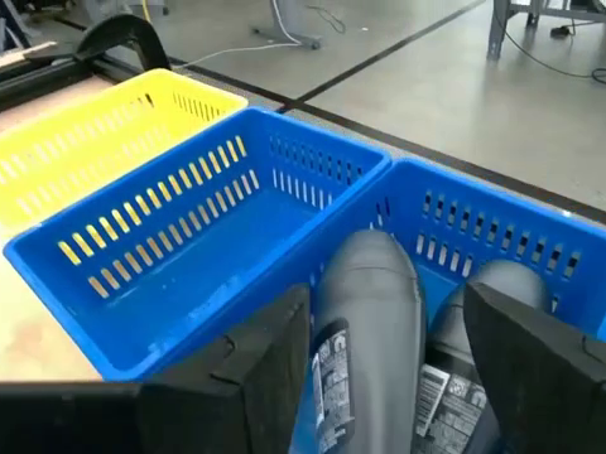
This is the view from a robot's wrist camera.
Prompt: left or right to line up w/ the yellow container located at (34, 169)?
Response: It's left for the yellow container located at (34, 169).

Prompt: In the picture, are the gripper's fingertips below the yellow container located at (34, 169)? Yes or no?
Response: Yes.

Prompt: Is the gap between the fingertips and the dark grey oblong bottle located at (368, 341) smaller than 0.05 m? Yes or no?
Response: yes

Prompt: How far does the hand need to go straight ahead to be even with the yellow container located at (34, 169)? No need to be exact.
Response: That'd be 17 cm.

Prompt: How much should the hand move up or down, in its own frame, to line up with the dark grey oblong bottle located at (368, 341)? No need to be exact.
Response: You'd move 2 cm down.

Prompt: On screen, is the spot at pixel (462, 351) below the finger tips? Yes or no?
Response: Yes.

